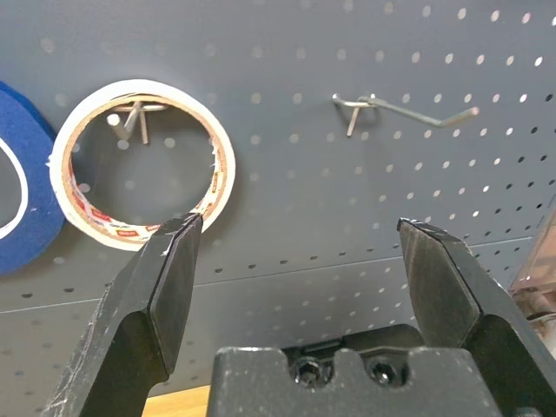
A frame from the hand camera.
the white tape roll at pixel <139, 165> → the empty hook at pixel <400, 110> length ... 6.5 in
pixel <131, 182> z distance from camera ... 7.9 in
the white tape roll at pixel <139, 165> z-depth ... 7.8 in
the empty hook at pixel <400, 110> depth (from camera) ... 8.8 in
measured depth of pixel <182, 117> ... 7.5 in
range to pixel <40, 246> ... 7.6 in
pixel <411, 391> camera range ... 2.2 in
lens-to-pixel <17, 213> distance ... 7.5 in
